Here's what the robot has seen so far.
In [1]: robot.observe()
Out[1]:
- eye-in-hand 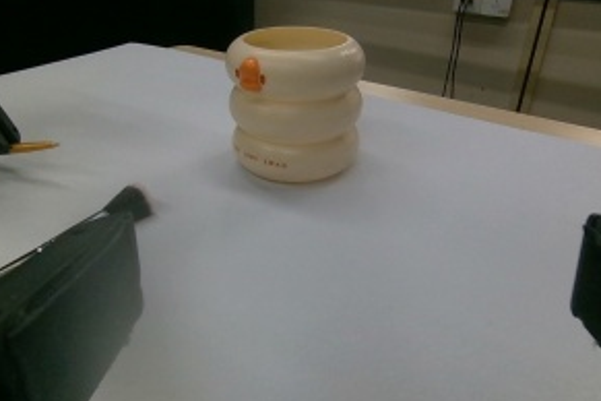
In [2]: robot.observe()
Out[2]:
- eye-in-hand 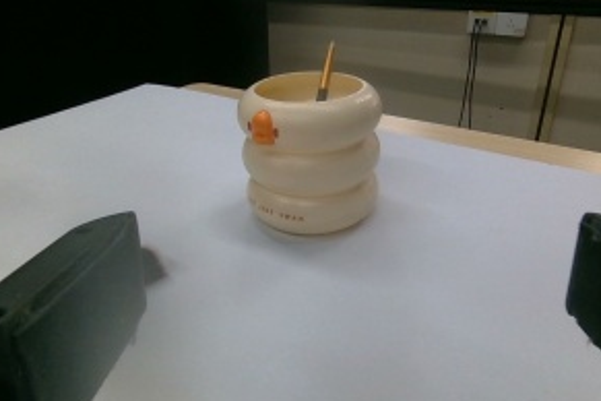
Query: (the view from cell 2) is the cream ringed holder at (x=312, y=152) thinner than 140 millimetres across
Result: yep
